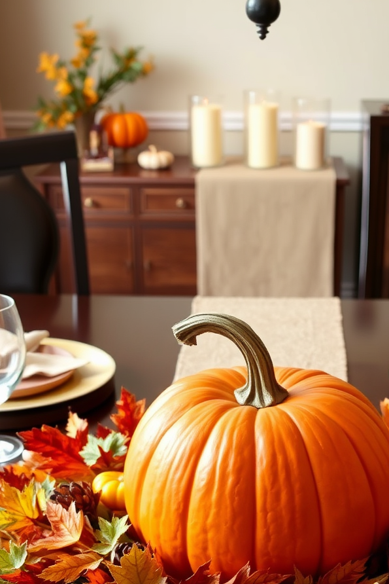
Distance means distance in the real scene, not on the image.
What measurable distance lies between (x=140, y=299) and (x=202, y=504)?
1.01 metres

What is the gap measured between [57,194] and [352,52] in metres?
1.34

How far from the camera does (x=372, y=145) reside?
10.7 ft

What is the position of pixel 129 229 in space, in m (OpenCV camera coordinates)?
(-0.25, -0.24, 3.38)

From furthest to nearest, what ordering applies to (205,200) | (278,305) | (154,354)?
1. (205,200)
2. (278,305)
3. (154,354)

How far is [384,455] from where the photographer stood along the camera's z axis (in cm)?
72

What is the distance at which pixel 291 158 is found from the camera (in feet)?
12.0

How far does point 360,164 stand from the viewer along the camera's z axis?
12.3 feet

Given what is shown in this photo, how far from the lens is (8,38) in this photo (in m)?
3.76

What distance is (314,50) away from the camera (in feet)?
11.9

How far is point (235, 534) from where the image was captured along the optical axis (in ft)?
2.23

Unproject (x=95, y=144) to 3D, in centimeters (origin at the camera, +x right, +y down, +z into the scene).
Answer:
(-38, -57, 346)

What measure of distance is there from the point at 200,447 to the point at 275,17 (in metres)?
0.69

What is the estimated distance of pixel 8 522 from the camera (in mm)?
762

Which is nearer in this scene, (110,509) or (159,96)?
(110,509)

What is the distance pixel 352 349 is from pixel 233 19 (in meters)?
2.54

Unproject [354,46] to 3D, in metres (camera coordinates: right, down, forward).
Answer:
(0.65, -1.00, 3.62)

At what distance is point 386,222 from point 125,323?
2069 millimetres

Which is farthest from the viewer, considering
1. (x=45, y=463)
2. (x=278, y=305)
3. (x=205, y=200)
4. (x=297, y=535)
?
(x=205, y=200)

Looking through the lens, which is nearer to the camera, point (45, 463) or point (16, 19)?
point (45, 463)

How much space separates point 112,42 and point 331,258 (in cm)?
131

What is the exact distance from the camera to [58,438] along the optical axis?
874 millimetres
